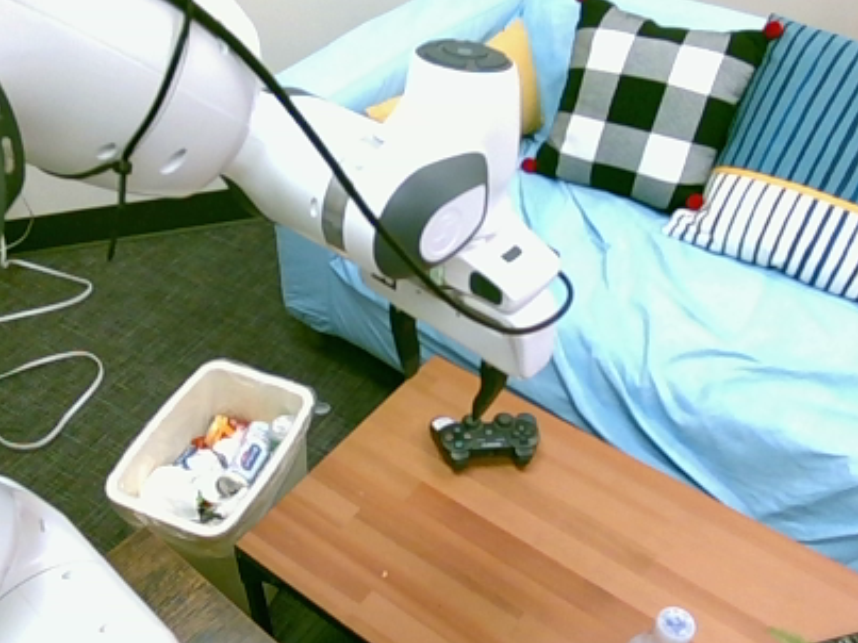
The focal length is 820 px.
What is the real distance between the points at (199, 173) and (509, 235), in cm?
35.1
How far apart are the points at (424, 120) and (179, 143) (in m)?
0.247
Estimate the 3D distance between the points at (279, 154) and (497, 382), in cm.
30.3
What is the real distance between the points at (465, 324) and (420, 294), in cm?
5.2
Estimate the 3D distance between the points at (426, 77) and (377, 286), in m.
0.248
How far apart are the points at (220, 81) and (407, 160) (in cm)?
21.7
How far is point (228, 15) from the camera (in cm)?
33.9
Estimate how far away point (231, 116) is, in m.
0.356
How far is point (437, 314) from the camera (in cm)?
73.6
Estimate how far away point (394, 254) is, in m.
0.551
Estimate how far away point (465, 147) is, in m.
0.561
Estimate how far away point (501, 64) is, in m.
0.561
